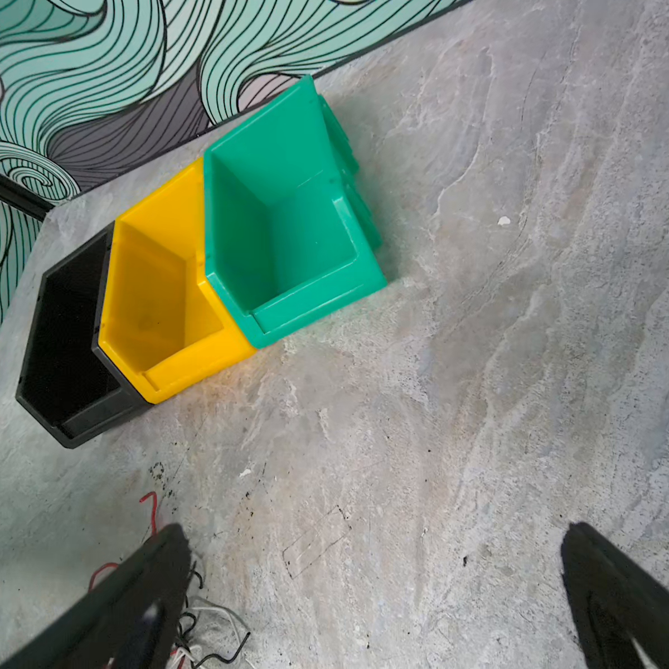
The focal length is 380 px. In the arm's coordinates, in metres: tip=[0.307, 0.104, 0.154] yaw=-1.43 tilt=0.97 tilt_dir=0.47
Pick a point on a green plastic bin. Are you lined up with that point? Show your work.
Green plastic bin: at (292, 238)
Where the gripper would land if lowered vertically: (479, 527)
Gap right in the image ≈ -0.154 m
Gap up in the image ≈ 0.241 m
Image right, in the arm's axes = (cos(yaw), sin(yaw)) = (cos(-1.43), sin(-1.43)) = (0.140, -0.990)
Image up, in the arm's axes = (-sin(yaw), cos(yaw)) = (0.990, 0.140)
Move = gap right · image right + gap up · image up = -0.154 · (0.140, -0.990) + 0.241 · (0.990, 0.140) = (0.217, 0.186) m
Goal = tip + move = (0.307, 0.104) + (0.217, 0.186) = (0.524, 0.290) m
Length of the move = √(0.217² + 0.186²) = 0.286 m
Lined up (within 0.02 m)? 0.286 ≥ 0.02, so no
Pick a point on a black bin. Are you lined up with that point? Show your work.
Black bin: at (76, 396)
Where the gripper would land if lowered vertically: (479, 527)
Gap right in the image ≈ -0.388 m
Gap up in the image ≈ 0.111 m
Image right, in the arm's axes = (cos(yaw), sin(yaw)) = (cos(-1.43), sin(-1.43)) = (0.140, -0.990)
Image up, in the arm's axes = (-sin(yaw), cos(yaw)) = (0.990, 0.140)
Move = gap right · image right + gap up · image up = -0.388 · (0.140, -0.990) + 0.111 · (0.990, 0.140) = (0.056, 0.400) m
Goal = tip + move = (0.307, 0.104) + (0.056, 0.400) = (0.363, 0.504) m
Length of the move = √(0.056² + 0.400²) = 0.404 m
Lined up (within 0.02 m)? 0.404 ≥ 0.02, so no
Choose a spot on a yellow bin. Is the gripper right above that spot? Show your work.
Yellow bin: at (169, 338)
Where the gripper would land if lowered vertically: (479, 527)
Gap right in the image ≈ -0.276 m
Gap up in the image ≈ 0.154 m
Image right, in the arm's axes = (cos(yaw), sin(yaw)) = (cos(-1.43), sin(-1.43)) = (0.140, -0.990)
Image up, in the arm's axes = (-sin(yaw), cos(yaw)) = (0.990, 0.140)
Move = gap right · image right + gap up · image up = -0.276 · (0.140, -0.990) + 0.154 · (0.990, 0.140) = (0.114, 0.295) m
Goal = tip + move = (0.307, 0.104) + (0.114, 0.295) = (0.421, 0.399) m
Length of the move = √(0.114² + 0.295²) = 0.316 m
Lined up (within 0.02 m)? 0.316 ≥ 0.02, so no
